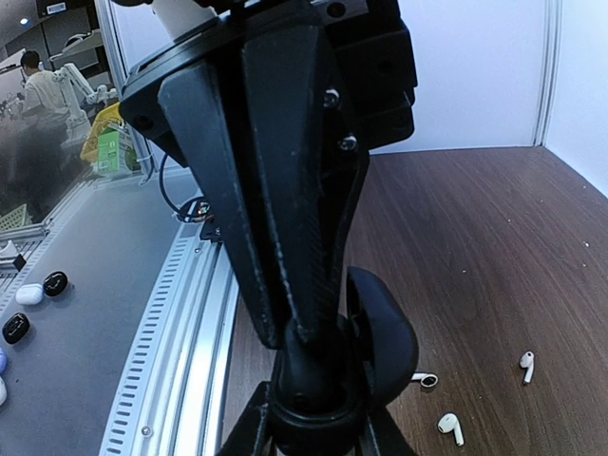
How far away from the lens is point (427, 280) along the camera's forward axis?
1.229 ft

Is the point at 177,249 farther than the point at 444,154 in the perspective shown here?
No

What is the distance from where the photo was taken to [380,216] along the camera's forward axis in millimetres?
493

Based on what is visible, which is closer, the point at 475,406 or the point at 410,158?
the point at 475,406

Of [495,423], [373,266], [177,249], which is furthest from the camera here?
[177,249]

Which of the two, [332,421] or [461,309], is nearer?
[332,421]

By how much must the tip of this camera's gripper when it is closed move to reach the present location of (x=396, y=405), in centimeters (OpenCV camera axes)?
(7.9, 11.0, 16.5)

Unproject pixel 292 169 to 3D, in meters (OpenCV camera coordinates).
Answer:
(-0.003, -0.012, 0.066)

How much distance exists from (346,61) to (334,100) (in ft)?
0.075

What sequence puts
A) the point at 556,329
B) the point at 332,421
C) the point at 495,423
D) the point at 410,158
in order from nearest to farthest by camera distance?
1. the point at 332,421
2. the point at 495,423
3. the point at 556,329
4. the point at 410,158

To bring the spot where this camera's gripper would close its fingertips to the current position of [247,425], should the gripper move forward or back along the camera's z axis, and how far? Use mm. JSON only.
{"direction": "back", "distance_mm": 28}

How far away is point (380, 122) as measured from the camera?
0.369 ft

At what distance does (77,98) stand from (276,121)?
1.389 metres

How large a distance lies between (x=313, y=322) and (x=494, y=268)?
1.290 feet

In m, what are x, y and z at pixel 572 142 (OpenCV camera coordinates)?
(0.632, -0.201, 0.572)

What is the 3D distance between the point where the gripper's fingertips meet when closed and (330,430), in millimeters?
34

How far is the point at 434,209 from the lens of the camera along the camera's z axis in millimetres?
490

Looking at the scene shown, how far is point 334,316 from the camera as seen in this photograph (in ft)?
0.240

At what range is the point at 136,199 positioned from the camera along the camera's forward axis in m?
0.632

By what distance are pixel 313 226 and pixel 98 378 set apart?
38.2cm

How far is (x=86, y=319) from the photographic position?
0.369 metres

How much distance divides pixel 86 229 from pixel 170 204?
8.31 inches

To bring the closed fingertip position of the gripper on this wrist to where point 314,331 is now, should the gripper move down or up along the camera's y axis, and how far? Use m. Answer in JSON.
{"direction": "up", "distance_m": 0.033}

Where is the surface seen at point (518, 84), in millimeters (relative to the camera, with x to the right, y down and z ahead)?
(513, -347, 619)

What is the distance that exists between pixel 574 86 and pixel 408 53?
2.538 ft

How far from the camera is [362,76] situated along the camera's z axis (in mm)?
99

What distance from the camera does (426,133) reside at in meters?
0.698
